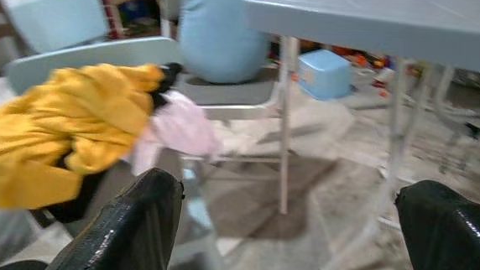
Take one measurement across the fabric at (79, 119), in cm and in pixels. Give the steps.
Real span ~ 17.9 cm
Endpoints: (79, 69), (79, 189)
Apparent span = 189 - 69 = 120 px
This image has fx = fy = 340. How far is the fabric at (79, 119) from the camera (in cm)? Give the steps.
Distance = focal length * real span / apparent span = 340 * 17.9 / 120 = 50.7 cm
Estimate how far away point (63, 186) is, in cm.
49.0
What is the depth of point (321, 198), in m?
1.26
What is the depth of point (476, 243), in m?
0.07
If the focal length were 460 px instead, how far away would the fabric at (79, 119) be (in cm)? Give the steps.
Distance = focal length * real span / apparent span = 460 * 17.9 / 120 = 68.6 cm
